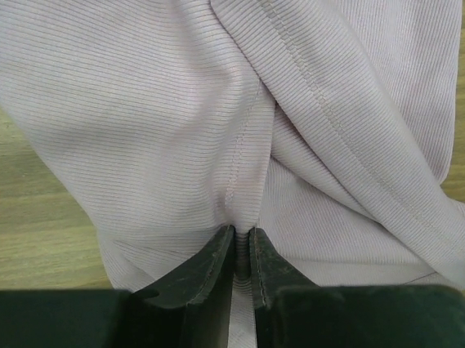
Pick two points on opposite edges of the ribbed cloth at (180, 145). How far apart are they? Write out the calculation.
Real size ≈ 21.1 cm
Edges: (33, 145), (452, 145)
Apparent size = 452 - 33 = 419 px
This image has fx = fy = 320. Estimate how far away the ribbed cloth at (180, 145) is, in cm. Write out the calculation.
Depth = focal length × real size / apparent size = 320 × 21.1 / 419 = 16.1 cm
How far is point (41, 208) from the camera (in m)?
0.155
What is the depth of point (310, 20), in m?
0.133
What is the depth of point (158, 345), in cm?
4.6
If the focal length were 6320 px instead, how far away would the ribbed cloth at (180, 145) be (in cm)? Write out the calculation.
Depth = focal length × real size / apparent size = 6320 × 21.1 / 419 = 318.3 cm
